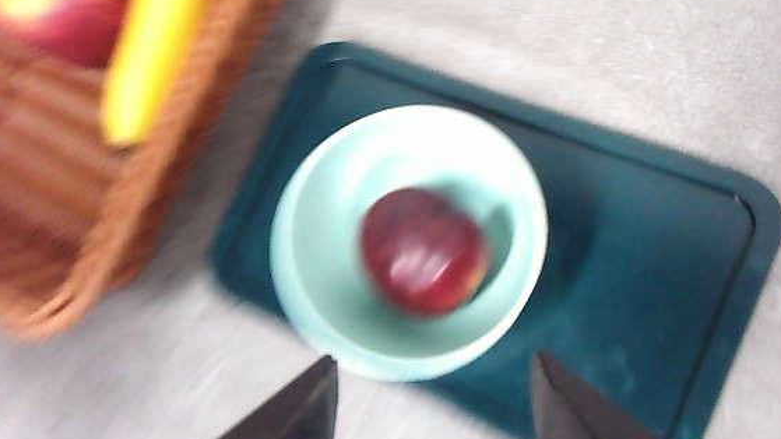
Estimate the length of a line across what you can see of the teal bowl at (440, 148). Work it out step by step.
Real size ~ 12.1 cm
Opposite edges: (297, 170), (519, 310)
Apparent size = sqrt((519 - 297)**2 + (310 - 170)**2) = 262 px
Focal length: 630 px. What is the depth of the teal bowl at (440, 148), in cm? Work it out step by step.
Distance from the camera = focal length * real size / apparent size = 630 * 12.1 / 262 = 29.1 cm
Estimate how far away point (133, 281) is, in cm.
36.7
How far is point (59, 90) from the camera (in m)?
0.396
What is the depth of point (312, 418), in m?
0.101
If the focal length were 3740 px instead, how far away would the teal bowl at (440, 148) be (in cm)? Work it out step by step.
Distance from the camera = focal length * real size / apparent size = 3740 * 12.1 / 262 = 172.7 cm
